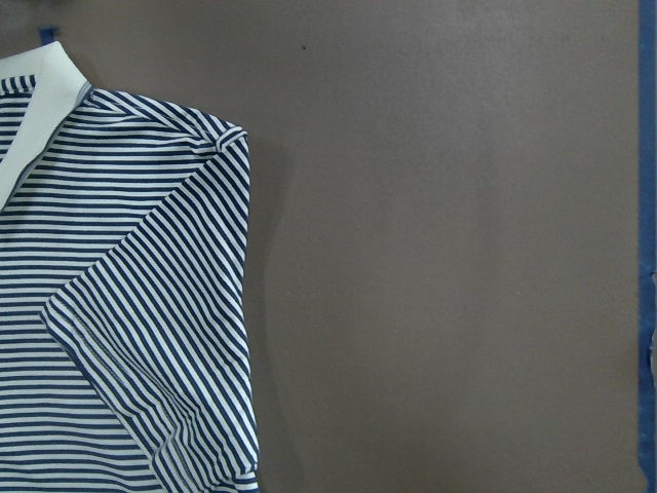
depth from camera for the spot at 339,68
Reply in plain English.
318 mm or so.
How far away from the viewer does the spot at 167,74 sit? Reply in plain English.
Around 333 mm.
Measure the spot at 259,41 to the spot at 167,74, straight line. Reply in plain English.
Looks like 69 mm.
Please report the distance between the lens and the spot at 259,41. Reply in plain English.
Maybe 325 mm.
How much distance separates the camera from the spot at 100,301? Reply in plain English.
The depth is 322 mm.
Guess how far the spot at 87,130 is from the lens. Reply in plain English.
Roughly 328 mm from the viewpoint.
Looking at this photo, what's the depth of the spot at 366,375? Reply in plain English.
Somewhere near 304 mm.
